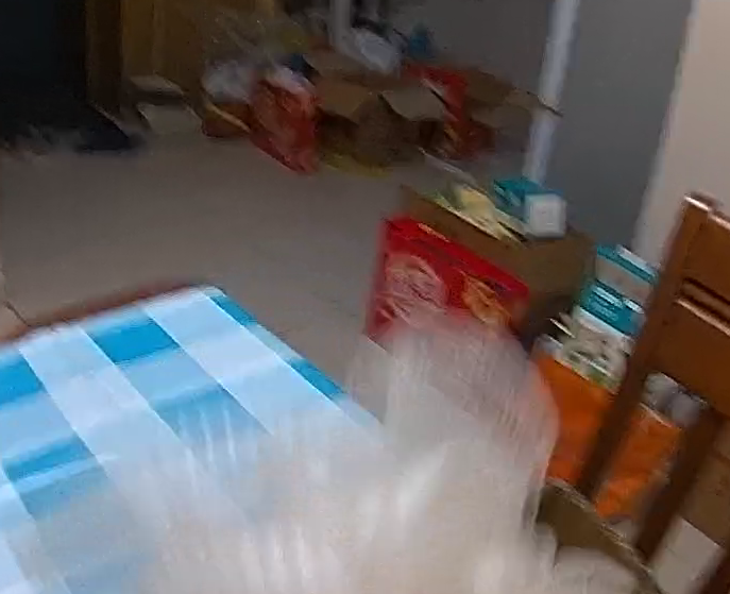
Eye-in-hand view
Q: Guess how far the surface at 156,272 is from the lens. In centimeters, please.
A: 223.5 cm
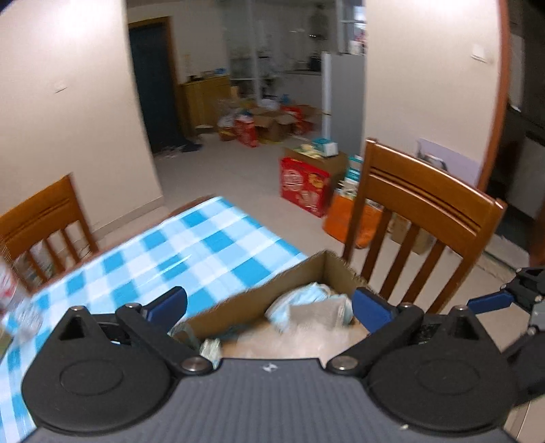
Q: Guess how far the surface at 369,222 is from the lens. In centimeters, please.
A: 143.1 cm
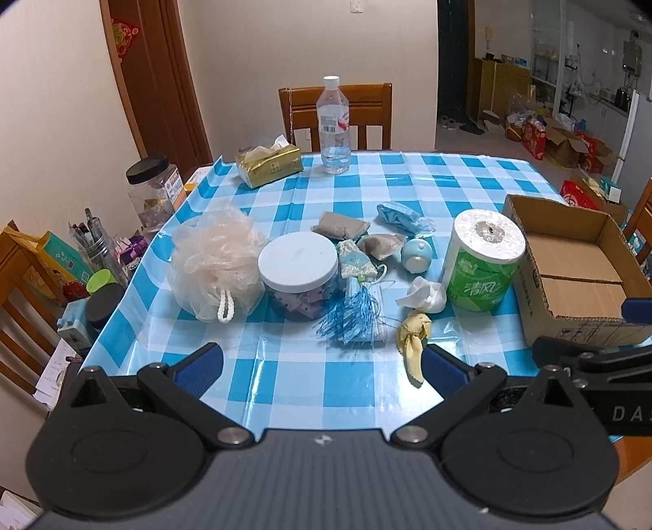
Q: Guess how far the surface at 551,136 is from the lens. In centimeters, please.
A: 216.9 cm
